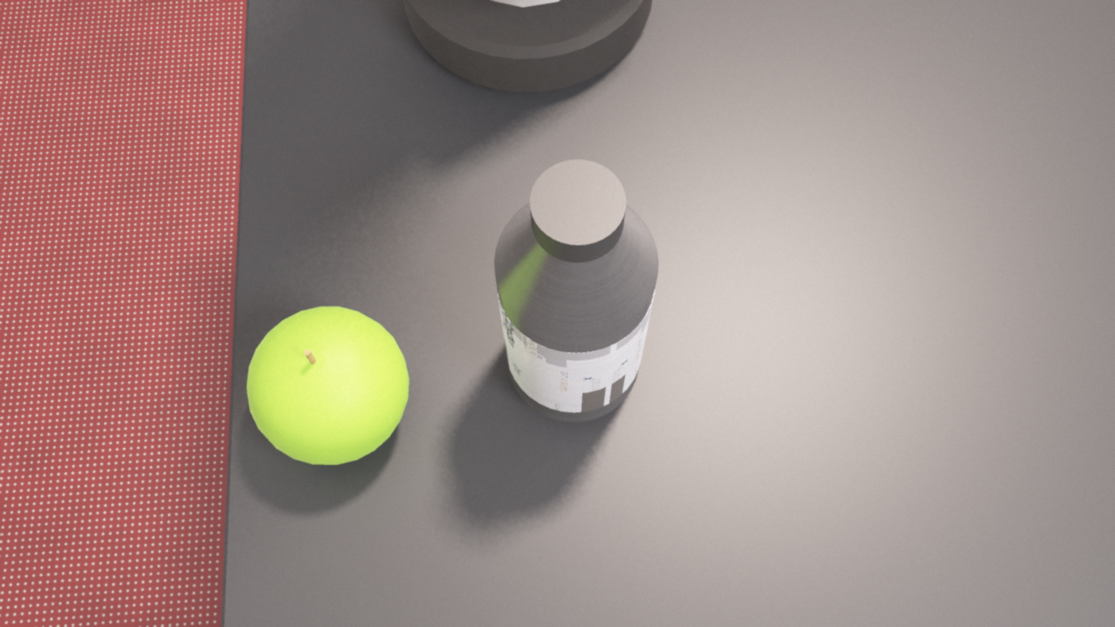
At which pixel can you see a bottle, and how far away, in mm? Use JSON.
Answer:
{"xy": [575, 292], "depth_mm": 351}

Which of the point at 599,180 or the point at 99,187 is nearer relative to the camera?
the point at 599,180

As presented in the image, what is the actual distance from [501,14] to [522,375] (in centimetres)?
17.7

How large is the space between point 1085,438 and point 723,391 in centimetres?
15.4

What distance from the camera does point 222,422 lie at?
1285mm

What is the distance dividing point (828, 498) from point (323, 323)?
0.218 m

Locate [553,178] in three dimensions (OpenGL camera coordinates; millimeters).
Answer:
(-1, 42, -336)

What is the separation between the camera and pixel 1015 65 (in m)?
0.524

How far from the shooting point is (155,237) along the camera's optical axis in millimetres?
1377

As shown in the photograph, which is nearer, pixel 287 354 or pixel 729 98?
pixel 287 354

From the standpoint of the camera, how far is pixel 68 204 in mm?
1396

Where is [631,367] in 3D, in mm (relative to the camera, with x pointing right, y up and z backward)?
(29, -21, -422)

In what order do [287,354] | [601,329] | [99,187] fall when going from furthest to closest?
[99,187], [287,354], [601,329]

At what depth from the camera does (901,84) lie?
52.1cm

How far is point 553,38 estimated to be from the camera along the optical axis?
0.490m

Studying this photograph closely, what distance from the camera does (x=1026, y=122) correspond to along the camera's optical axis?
51.2 centimetres

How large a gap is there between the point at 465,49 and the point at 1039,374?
294 mm

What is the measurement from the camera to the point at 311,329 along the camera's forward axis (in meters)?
0.414
